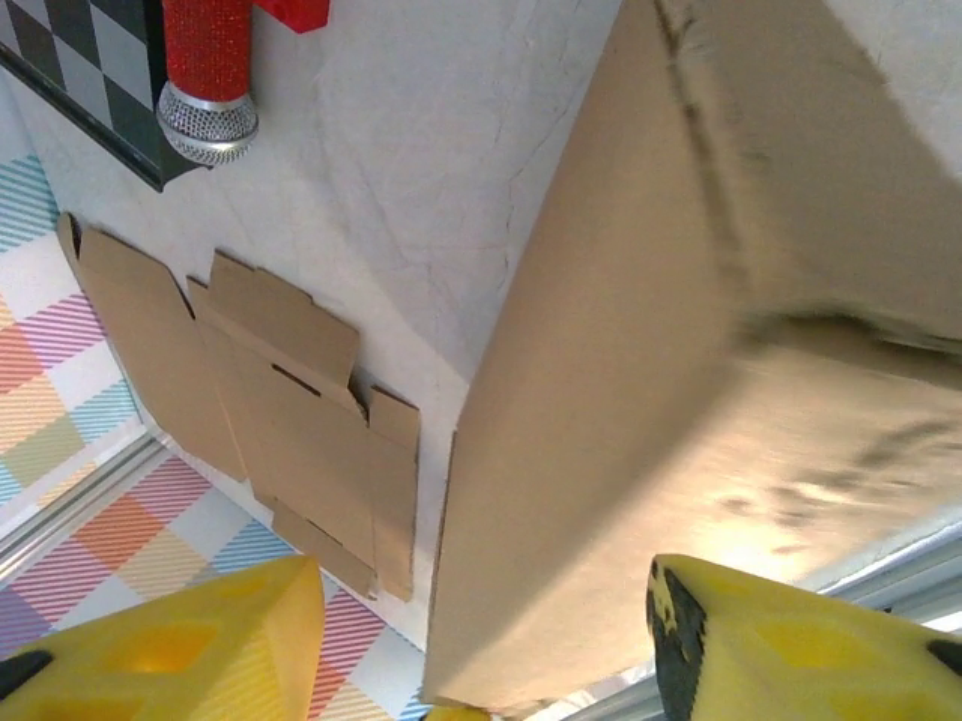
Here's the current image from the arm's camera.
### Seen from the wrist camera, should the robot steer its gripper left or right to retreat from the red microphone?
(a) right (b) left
(a)

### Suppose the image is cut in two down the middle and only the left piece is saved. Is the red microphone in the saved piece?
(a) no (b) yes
(b)

